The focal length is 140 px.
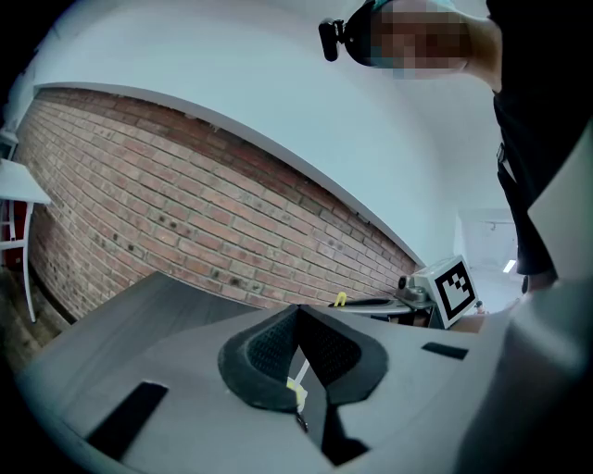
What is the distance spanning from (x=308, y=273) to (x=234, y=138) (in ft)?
2.490

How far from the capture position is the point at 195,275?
50.9cm

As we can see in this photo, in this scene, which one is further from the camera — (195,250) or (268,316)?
(195,250)

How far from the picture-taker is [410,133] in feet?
2.892

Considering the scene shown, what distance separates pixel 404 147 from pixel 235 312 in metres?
1.512

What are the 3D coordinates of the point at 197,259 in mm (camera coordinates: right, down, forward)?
(-421, 98, 514)

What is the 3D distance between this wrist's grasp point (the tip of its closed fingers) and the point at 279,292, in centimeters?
60.4

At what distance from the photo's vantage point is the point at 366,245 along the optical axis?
0.879 metres

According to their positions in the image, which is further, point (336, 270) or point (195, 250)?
point (336, 270)

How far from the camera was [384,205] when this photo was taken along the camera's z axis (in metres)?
0.733

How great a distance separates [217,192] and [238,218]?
0.149 meters

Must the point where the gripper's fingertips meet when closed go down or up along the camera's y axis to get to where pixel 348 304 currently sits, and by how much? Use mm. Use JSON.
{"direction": "down", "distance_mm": 43}

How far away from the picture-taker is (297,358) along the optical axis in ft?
1.237

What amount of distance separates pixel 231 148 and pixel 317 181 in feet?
1.419

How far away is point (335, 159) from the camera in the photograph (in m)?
0.585

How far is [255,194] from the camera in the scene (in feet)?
1.955

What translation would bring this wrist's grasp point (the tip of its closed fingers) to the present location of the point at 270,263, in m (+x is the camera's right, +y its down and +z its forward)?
(-0.136, 0.072, 0.529)

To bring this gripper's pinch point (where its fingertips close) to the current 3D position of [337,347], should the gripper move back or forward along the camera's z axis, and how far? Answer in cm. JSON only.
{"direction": "back", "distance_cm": 4.6}

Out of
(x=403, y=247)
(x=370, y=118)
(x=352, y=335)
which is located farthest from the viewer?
(x=403, y=247)

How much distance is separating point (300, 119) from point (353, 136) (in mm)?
305

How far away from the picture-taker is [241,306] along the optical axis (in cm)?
56.5

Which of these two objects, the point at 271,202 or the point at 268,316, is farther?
the point at 271,202

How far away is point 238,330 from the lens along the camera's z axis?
0.220ft

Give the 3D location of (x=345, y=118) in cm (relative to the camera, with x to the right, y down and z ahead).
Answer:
(25.4, -63.2, 59.7)

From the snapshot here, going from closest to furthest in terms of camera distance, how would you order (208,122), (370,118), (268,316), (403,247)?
1. (268,316)
2. (208,122)
3. (370,118)
4. (403,247)

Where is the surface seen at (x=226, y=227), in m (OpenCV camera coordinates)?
(-0.302, -0.040, 0.557)

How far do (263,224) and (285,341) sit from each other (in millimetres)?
568
